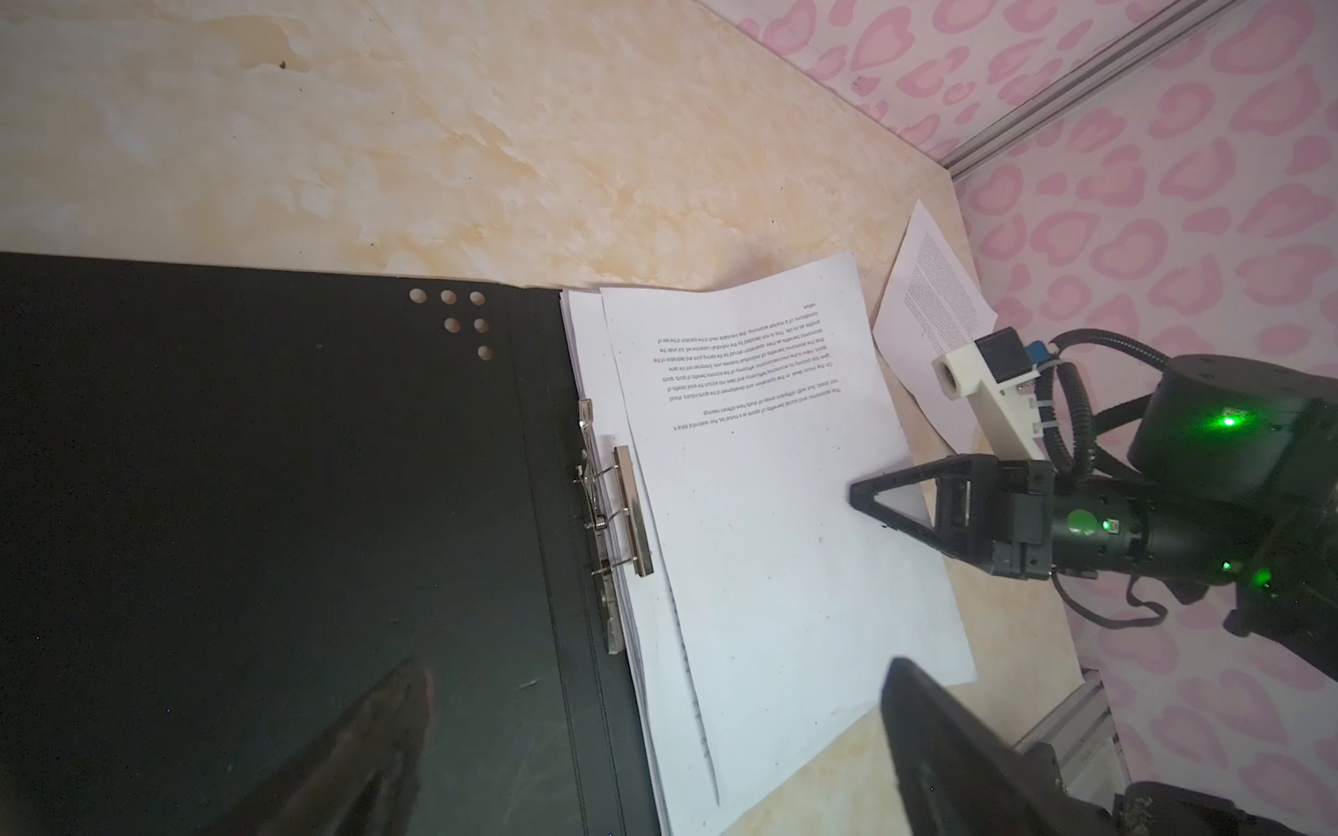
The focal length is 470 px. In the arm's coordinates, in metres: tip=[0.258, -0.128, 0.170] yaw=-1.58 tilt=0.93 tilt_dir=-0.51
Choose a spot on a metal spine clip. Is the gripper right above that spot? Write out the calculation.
Metal spine clip: at (610, 500)
Where the gripper would land: (462, 628)
Error right in the picture ≈ 0.070 m
Error up in the picture ≈ 0.060 m
Picture right, in the arm's axes = (cos(yaw), sin(yaw)) = (cos(-1.58), sin(-1.58)) = (-0.009, -1.000)
Picture up, in the arm's axes = (-sin(yaw), cos(yaw)) = (1.000, -0.009)
Move = error right * picture right + error up * picture up = 0.070 * (-0.009, -1.000) + 0.060 * (1.000, -0.009) = (0.059, -0.071) m
Goal = tip + move = (0.258, -0.128) + (0.059, -0.071) = (0.317, -0.199) m
Length of the move = sqrt(0.059^2 + (-0.071)^2) = 0.092 m
Lined up (within 0.02 m)? 0.092 >= 0.02, so no
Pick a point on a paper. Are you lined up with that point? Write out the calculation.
Paper: at (810, 593)
Where the gripper would land: (462, 628)
Error right in the picture ≈ 0.245 m
Error up in the picture ≈ 0.010 m
Picture right, in the arm's axes = (cos(yaw), sin(yaw)) = (cos(-1.58), sin(-1.58)) = (-0.009, -1.000)
Picture up, in the arm's axes = (-sin(yaw), cos(yaw)) = (1.000, -0.009)
Move = error right * picture right + error up * picture up = 0.245 * (-0.009, -1.000) + 0.010 * (1.000, -0.009) = (0.008, -0.245) m
Goal = tip + move = (0.258, -0.128) + (0.008, -0.245) = (0.266, -0.373) m
Length of the move = sqrt(0.008^2 + (-0.245)^2) = 0.245 m
Lined up (within 0.02 m)? 0.245 >= 0.02, so no
